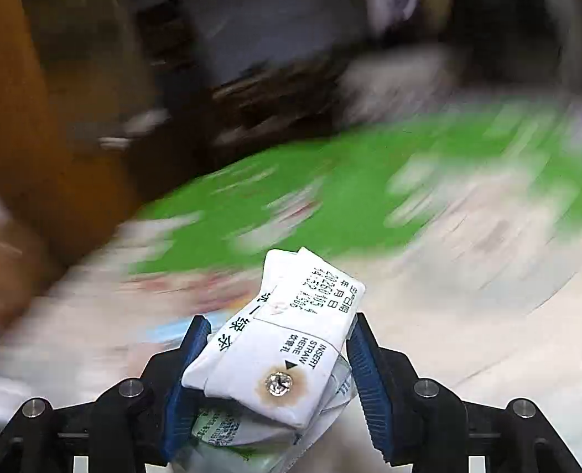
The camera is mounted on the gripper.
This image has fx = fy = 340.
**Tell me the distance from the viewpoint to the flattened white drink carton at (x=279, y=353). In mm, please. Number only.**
90

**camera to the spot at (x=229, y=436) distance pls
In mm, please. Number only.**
80

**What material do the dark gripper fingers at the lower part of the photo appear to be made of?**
The gripper fingers appear to be made of dark plastic or rubber.

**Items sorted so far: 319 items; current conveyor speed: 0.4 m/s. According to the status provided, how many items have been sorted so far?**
319 items

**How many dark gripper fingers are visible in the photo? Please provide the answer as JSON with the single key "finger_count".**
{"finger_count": 2}

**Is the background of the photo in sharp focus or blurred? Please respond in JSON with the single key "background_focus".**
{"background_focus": "blurred"}

